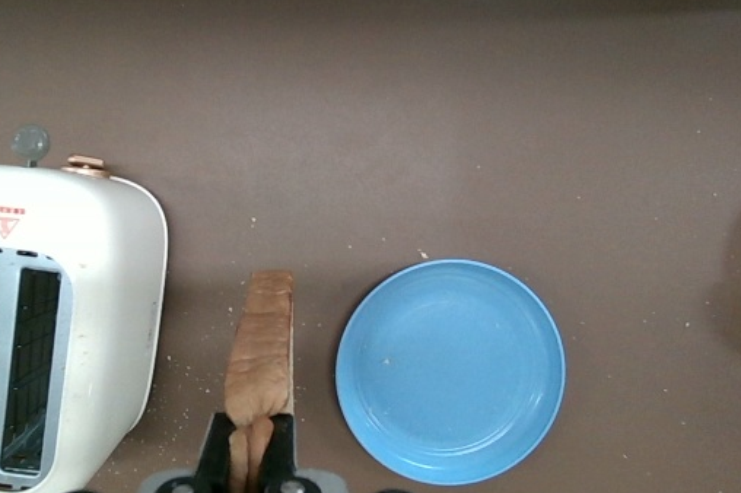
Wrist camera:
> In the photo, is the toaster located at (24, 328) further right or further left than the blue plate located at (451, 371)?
Left.
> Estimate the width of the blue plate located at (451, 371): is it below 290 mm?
Yes.
